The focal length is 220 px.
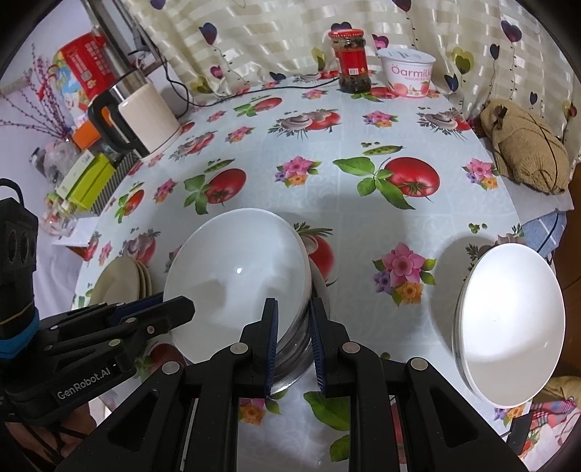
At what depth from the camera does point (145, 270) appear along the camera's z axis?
245mm

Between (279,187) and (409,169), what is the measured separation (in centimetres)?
15.9

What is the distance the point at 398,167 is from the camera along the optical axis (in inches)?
9.06

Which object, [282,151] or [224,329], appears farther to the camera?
[282,151]

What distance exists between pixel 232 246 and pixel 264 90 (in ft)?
1.62

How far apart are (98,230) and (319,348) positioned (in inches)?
22.44

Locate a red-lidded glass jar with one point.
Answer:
(350,61)

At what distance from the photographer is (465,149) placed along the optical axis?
215 millimetres

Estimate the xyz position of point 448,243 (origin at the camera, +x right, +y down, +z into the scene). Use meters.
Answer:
(0.149, -0.004, 0.172)

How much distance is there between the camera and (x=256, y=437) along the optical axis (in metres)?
0.14

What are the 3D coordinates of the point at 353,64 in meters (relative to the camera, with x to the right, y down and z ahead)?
(0.115, -0.331, 0.292)

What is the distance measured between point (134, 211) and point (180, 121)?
0.37 metres

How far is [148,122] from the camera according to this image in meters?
0.39

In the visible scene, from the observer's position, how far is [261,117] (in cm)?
38.0

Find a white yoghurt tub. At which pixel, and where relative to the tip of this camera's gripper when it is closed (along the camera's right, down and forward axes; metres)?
(408, 74), offset (0.208, -0.340, 0.134)

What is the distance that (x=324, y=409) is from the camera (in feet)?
0.46

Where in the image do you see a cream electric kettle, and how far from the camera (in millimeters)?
[142, 116], 369 millimeters

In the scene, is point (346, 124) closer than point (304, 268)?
No

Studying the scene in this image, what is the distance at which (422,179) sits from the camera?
0.21m

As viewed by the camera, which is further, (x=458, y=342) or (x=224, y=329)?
(x=224, y=329)
